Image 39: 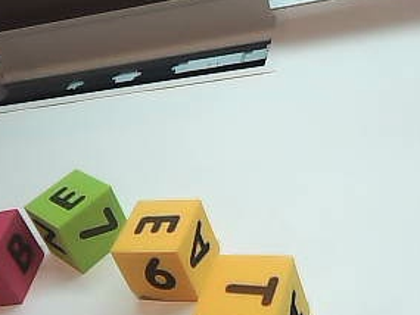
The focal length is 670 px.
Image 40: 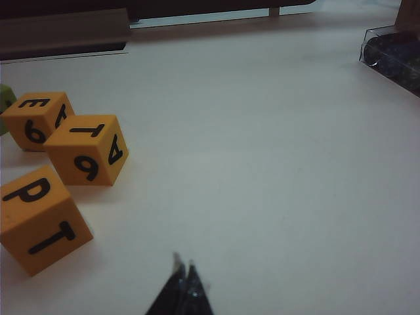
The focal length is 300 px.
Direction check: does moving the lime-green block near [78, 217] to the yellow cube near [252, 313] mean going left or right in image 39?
Right.
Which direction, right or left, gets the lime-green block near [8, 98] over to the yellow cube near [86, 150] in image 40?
Right.
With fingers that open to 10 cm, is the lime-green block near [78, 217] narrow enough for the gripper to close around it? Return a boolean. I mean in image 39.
True
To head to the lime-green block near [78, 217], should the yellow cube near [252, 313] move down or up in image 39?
Up.
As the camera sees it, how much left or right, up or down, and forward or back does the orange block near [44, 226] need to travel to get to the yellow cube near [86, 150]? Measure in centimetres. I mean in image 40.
Right by 0.6 cm; up by 5.4 cm; forward by 5.5 cm.
